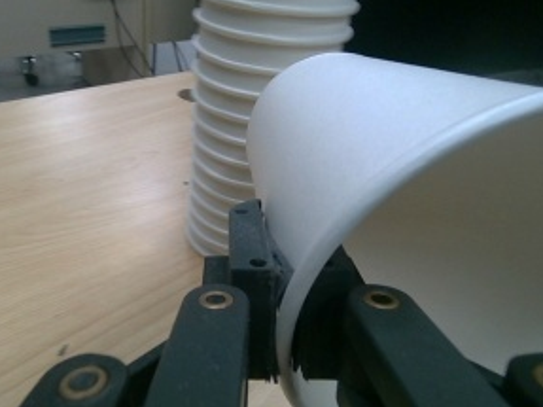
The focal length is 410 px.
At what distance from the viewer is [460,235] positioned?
157mm

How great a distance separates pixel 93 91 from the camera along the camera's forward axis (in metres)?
0.504

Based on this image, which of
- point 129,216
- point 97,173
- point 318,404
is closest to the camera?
point 318,404

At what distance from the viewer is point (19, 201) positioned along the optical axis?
30.4 cm

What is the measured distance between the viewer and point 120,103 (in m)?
0.485

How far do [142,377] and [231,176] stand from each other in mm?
189

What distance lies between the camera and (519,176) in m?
0.127

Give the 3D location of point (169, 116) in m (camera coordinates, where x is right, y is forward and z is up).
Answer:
(-0.121, 0.477, 0.103)

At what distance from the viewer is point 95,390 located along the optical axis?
0.054 m

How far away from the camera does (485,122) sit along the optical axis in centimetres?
6.8

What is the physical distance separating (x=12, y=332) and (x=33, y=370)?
0.098 ft

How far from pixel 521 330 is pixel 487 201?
1.71 inches

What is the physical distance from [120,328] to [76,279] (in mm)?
50

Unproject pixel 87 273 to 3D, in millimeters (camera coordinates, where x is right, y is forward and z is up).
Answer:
(-121, 258, -46)

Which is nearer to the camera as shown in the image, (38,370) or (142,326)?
(38,370)

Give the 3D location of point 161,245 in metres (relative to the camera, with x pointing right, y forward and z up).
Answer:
(-0.081, 0.294, -0.031)

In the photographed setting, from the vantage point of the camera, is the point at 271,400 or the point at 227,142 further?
the point at 227,142

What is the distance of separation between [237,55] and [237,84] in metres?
0.014

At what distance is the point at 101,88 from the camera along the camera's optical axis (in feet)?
1.692

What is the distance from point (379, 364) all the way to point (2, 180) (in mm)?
358

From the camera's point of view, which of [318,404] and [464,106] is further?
[318,404]

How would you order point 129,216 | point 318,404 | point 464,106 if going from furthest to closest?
point 129,216
point 318,404
point 464,106

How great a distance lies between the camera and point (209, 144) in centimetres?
24.6
